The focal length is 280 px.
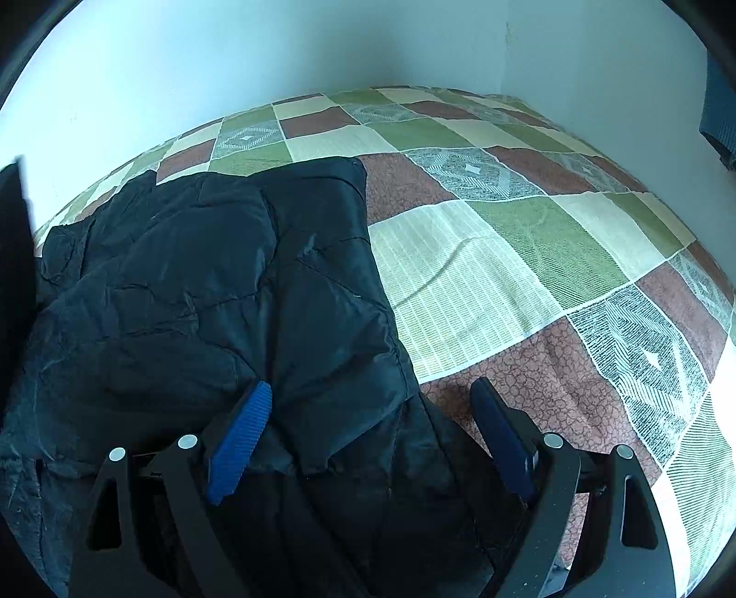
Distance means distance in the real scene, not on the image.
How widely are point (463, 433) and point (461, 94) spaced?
27.02 inches

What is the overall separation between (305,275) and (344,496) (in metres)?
0.088

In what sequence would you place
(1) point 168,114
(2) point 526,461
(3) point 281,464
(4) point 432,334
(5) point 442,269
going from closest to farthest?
(2) point 526,461 < (3) point 281,464 < (4) point 432,334 < (5) point 442,269 < (1) point 168,114

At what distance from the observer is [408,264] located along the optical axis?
6.04 inches

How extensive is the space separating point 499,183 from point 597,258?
106mm

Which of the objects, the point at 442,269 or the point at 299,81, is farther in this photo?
the point at 299,81

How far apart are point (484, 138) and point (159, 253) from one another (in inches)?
14.16

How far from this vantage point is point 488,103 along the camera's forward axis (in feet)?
1.502

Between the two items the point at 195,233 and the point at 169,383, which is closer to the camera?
the point at 169,383

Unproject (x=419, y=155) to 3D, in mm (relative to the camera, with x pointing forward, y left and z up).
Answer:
(247, -49, 140)

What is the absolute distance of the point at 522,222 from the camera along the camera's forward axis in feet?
0.582

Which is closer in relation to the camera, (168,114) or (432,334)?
(432,334)

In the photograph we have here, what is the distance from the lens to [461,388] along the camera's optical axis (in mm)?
108

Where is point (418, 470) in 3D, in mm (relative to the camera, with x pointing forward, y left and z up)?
(84, -17, -60)

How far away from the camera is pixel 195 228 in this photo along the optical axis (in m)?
0.136

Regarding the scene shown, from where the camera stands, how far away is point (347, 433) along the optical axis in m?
0.089

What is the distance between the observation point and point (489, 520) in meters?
0.069

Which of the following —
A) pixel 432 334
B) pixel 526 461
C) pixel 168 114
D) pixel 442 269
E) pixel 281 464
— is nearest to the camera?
pixel 526 461

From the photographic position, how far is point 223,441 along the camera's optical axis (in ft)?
0.218

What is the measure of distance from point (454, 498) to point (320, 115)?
1.499 feet

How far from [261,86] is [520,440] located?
67.4 cm

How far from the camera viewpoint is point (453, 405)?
0.103 m

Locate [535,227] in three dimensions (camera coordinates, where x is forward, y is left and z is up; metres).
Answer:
(0.175, -0.121, 0.053)
